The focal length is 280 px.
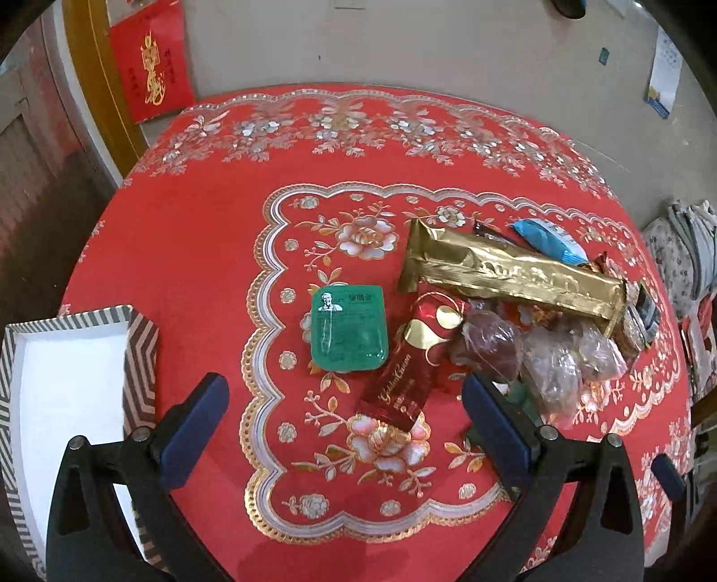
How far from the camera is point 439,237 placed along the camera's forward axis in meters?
0.150

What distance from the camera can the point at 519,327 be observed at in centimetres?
18.3

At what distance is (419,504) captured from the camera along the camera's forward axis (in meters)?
0.124

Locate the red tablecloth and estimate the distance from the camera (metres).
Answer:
[188,250], 0.202 metres

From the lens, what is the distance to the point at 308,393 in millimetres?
156

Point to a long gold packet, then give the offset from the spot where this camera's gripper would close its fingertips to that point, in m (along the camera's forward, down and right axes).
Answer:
(511, 270), offset (0.011, -0.048, 0.098)

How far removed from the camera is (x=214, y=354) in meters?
0.163

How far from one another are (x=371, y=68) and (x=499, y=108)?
0.919 ft

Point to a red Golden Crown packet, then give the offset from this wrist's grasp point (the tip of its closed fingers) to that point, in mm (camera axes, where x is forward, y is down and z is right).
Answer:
[410, 363], offset (14, 3, 36)

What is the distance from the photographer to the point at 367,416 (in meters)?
0.150

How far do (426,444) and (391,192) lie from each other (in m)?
0.209

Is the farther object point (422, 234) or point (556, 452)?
point (422, 234)

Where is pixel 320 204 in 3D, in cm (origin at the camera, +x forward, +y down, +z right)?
(23.0, -7.7, -2.1)

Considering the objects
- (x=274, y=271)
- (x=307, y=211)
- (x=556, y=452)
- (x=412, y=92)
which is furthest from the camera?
(x=412, y=92)

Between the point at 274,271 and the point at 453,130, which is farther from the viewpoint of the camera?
the point at 453,130

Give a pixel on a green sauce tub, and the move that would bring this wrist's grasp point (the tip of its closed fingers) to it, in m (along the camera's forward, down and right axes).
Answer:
[350, 328], offset (0.026, -0.015, 0.003)

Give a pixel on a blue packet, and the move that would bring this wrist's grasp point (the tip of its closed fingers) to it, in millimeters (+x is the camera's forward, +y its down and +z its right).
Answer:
(549, 240), offset (63, -82, 183)

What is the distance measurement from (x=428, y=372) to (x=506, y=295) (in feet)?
0.211

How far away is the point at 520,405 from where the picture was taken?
5.65 inches

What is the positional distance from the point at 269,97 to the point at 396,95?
21.2 centimetres

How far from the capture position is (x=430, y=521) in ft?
0.386

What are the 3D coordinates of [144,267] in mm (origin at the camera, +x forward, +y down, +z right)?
(194, -23, -173)
